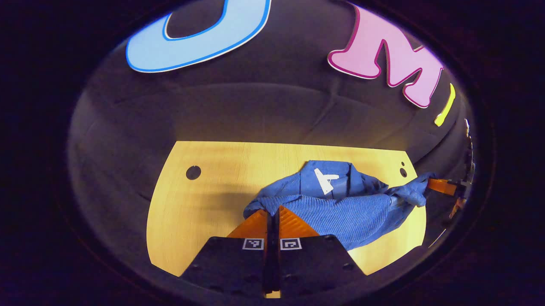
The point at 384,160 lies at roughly 458mm from the camera.
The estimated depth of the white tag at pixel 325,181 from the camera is 384mm.
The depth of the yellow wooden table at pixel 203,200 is 344mm.
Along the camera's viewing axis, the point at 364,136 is 392mm out.
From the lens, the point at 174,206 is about 322mm away.
